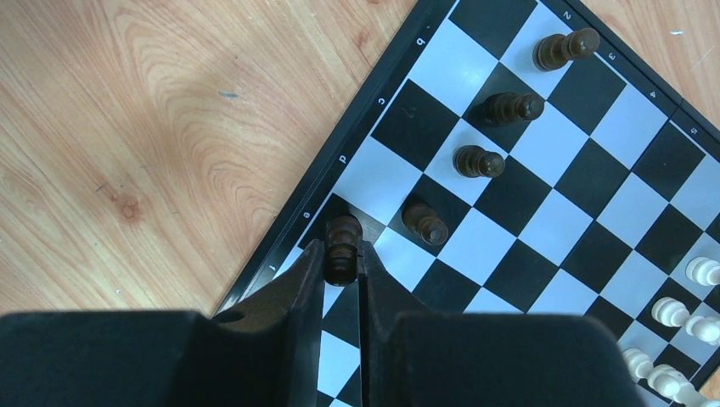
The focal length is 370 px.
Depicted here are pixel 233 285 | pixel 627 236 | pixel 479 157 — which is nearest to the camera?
pixel 479 157

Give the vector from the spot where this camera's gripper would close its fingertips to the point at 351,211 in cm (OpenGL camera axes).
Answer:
(0.4, 1.5, -2.7)

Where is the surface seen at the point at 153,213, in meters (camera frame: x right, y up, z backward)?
(-0.101, -0.006, -0.181)

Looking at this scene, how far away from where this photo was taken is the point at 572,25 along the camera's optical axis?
0.564 ft

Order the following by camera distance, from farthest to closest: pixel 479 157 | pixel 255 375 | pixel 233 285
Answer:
pixel 233 285, pixel 479 157, pixel 255 375

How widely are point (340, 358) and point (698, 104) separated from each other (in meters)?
0.25

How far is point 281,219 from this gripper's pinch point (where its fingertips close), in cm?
4.0

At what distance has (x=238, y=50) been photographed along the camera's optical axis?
0.17m

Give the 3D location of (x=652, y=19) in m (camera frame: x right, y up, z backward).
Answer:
(0.158, 0.098, -0.194)

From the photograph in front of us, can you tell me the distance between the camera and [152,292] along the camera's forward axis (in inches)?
7.42

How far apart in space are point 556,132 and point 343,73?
0.11m

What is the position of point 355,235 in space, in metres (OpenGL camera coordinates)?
(-0.001, -0.015, -0.159)

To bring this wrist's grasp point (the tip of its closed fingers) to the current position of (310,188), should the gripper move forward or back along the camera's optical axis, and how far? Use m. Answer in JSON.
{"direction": "forward", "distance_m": 0.023}

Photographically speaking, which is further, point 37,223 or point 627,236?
point 627,236

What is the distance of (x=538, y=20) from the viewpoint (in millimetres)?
170

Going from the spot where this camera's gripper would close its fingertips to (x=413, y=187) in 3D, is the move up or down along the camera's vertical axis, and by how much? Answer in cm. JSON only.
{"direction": "up", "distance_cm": 2.6}

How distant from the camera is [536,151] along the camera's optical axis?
7.18 inches

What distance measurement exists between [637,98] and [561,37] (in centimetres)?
6.2

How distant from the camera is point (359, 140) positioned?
0.558 ft

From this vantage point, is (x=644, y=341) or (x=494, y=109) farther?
(x=644, y=341)

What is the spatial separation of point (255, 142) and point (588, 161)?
0.17 meters

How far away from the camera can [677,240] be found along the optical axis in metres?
0.20

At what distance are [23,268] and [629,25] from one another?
1.097ft

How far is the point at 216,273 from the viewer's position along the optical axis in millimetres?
191

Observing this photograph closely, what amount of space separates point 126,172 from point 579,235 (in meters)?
0.23

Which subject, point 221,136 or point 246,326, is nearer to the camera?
point 246,326

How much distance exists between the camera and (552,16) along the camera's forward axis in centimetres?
17.0
